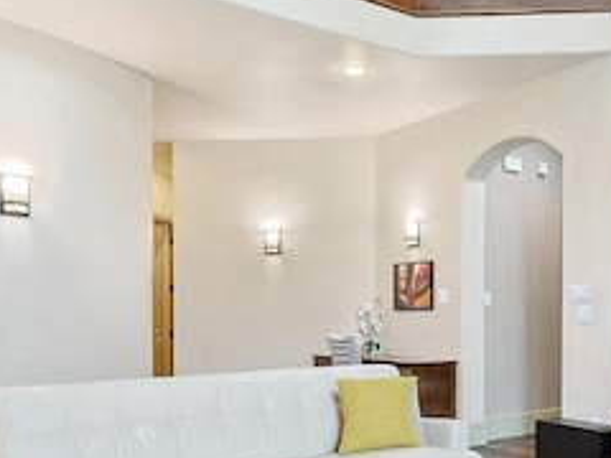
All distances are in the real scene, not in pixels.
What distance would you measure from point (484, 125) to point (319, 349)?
2827mm

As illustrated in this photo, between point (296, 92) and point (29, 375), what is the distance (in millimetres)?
2759

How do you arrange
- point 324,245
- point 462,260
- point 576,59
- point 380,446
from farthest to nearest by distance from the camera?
point 324,245 > point 462,260 > point 576,59 > point 380,446

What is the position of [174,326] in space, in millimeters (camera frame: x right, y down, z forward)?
(-1263, 1039, 7899)

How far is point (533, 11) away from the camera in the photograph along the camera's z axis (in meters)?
4.90

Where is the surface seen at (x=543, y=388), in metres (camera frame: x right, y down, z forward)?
(2.32, 1.55, 6.70)

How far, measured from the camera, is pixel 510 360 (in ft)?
21.2

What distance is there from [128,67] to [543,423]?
382cm

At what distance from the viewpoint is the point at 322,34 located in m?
4.72

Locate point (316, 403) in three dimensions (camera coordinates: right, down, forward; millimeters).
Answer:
(72, 918, 3816)

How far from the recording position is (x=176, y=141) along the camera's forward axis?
810 cm

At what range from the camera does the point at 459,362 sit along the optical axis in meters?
6.07

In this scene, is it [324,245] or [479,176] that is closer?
[479,176]

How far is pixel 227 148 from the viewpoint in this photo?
7.91 m

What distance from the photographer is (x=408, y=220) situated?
6846 millimetres

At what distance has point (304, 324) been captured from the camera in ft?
24.4

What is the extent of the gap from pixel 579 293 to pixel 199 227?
13.8 feet

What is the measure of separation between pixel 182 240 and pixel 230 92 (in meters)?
2.27

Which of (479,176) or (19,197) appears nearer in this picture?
(19,197)

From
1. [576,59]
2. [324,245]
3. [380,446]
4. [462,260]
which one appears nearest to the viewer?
[380,446]

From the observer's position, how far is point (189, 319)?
7804 millimetres

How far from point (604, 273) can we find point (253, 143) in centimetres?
413

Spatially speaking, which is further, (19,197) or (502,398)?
(502,398)
